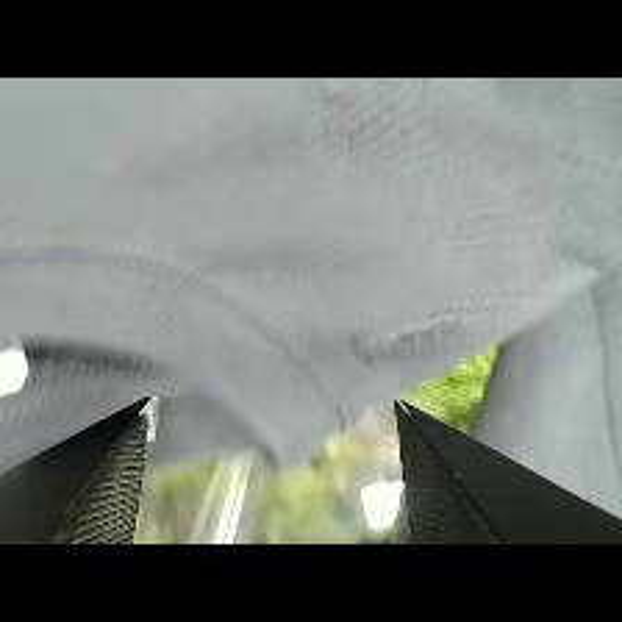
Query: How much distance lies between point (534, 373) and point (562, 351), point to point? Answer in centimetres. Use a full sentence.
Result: The 3D distance between point (534, 373) and point (562, 351) comes to 1.1 cm.
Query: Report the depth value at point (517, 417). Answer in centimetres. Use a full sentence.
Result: Along the camera's viewing axis, point (517, 417) is 20.7 cm out.
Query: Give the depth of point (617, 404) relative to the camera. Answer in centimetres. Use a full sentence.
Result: The distance from the camera to point (617, 404) is 20.3 cm.
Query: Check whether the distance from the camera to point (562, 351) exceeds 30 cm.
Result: no
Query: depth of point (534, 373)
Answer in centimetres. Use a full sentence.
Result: The z-distance from the camera to point (534, 373) is 20.5 cm.
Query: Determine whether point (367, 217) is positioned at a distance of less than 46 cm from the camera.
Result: yes
